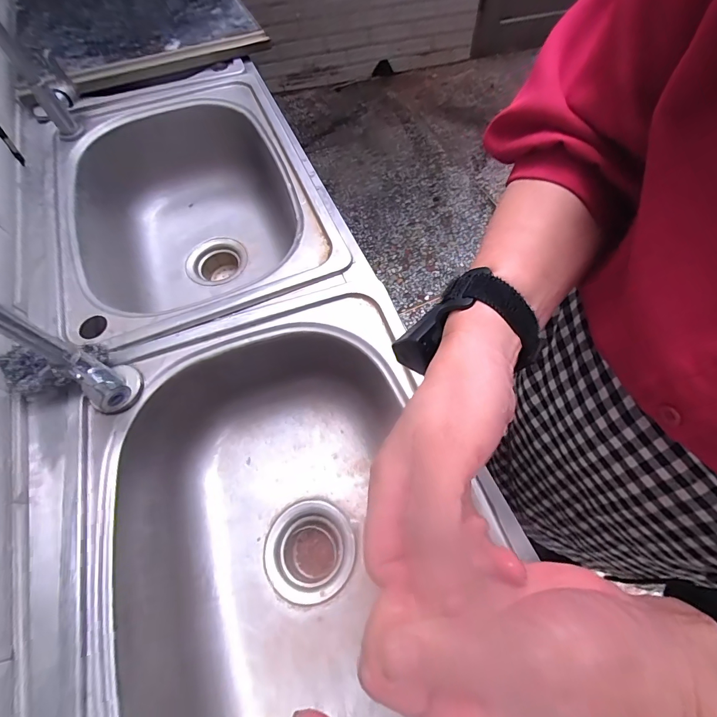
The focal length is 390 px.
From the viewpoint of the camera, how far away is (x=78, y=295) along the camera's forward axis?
473mm

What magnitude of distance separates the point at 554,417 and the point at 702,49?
0.903 ft

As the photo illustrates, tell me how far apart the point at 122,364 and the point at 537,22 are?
246.0 centimetres

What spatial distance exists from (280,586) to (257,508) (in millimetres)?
91

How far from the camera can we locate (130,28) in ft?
2.422

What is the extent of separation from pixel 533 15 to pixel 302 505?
2434 mm

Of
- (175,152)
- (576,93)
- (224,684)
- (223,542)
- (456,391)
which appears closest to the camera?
(456,391)

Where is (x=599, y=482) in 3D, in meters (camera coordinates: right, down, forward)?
(0.205, 0.103, 0.333)

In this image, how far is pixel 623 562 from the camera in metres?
0.377

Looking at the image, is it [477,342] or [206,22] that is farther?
[206,22]

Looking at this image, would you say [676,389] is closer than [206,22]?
Yes

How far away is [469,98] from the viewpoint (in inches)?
68.75

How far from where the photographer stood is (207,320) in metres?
0.448

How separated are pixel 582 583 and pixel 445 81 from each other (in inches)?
87.47

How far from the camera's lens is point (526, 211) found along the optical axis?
24.6cm

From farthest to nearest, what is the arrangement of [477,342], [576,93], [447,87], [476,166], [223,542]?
[447,87] → [476,166] → [223,542] → [576,93] → [477,342]

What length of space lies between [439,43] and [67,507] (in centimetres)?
226.8

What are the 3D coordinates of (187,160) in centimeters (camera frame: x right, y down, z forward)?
(-31.6, -37.2, 70.2)

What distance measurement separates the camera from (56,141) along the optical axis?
0.611 metres

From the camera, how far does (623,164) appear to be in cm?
21.9

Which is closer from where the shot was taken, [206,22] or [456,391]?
[456,391]

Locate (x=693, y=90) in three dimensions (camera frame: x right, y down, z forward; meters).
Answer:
(0.146, -0.117, 0.157)

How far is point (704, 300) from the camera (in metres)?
0.181
